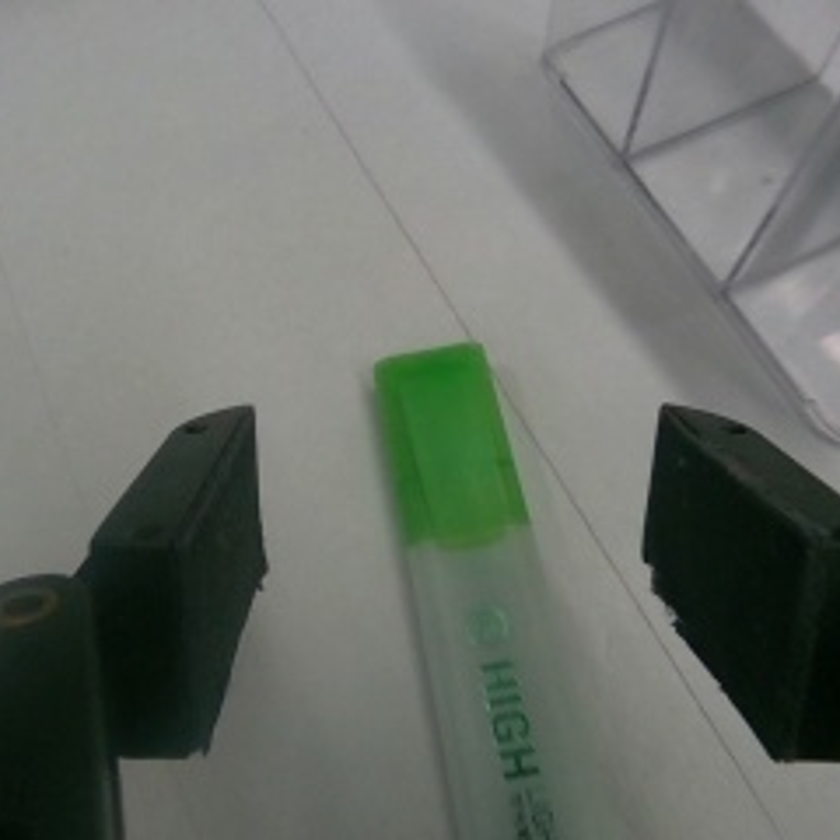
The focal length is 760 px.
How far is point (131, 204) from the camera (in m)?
0.191
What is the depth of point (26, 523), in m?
0.161
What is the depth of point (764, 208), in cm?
17.7
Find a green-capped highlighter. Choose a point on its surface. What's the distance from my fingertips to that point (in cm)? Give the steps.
Where the fingertips would meet: pixel (447, 463), depth ≈ 11.2 cm
Green-capped highlighter: pixel (526, 778), depth ≈ 12.3 cm
Ahead = object depth - fingertip depth = 12.3 - 11.2 = 1.1 cm
Right of the fingertips ≈ 1.4 cm
Down from the fingertips ≈ 5.2 cm
Straight-line distance = √(ahead² + right² + down²) = √(1.1² + 1.4² + 5.2²) = 5.5 cm
